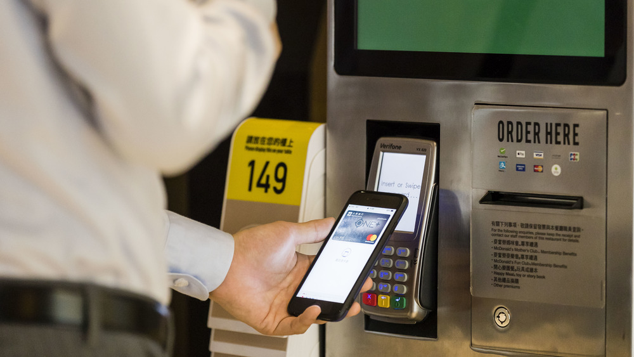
1. What's the physical length of the payment terminal? Reply in plain English.
0.182 m, roughly.
2. What's the biggest dimension of the phone screen at x=346, y=253? Reply in plain English.
Somewhere around 0.105 m.
3. Estimate the true distance between the phone screen at x=346, y=253 and the payment terminal at x=409, y=232. Reply in plain English.
About 0.074 m, straight-line.
